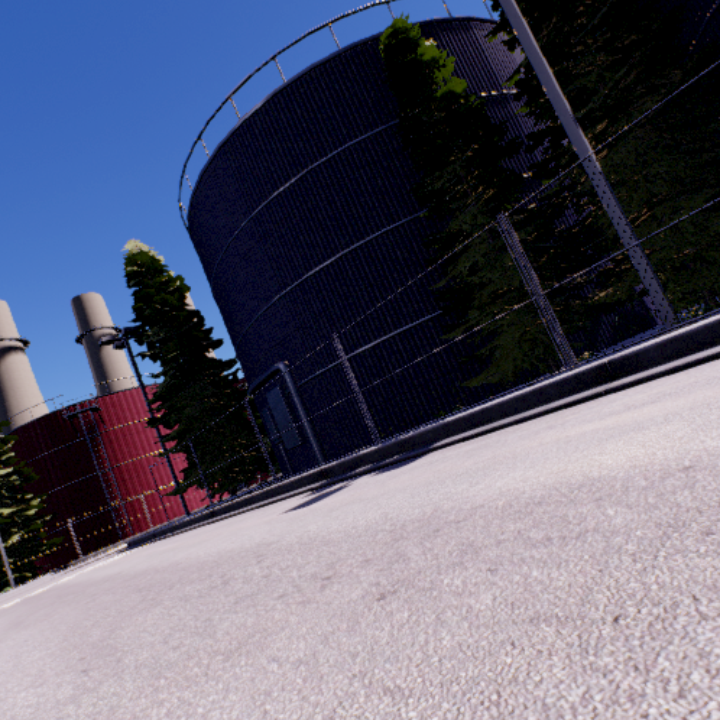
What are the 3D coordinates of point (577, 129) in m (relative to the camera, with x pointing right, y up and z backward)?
(3.64, 3.85, -7.93)

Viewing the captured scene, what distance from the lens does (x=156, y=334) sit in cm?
2391

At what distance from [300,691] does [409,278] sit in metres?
13.9

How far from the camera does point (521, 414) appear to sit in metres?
5.05

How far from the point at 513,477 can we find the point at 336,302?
13.1m

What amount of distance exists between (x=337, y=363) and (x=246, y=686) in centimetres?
1407

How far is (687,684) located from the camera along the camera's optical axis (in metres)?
0.66

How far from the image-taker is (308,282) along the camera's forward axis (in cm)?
1569

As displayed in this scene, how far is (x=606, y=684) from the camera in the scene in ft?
2.37

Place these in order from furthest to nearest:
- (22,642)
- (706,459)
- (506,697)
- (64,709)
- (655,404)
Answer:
(22,642) → (655,404) → (64,709) → (706,459) → (506,697)

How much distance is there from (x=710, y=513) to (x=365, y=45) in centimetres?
1792

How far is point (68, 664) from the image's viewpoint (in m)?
2.40

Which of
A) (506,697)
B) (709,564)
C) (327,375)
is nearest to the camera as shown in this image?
(506,697)

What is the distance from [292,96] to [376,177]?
13.7 ft

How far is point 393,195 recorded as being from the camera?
48.6 feet

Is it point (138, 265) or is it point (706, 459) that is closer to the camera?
point (706, 459)

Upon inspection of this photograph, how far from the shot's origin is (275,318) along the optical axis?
1679 centimetres

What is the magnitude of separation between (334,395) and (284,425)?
2871mm

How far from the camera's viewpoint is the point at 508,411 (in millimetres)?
5367

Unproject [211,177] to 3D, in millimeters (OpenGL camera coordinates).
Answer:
(-5680, 6986, -17967)

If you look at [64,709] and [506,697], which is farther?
[64,709]

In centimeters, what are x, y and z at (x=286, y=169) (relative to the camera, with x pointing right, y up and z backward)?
(-248, 642, -1592)

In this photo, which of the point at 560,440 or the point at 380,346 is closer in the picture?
the point at 560,440
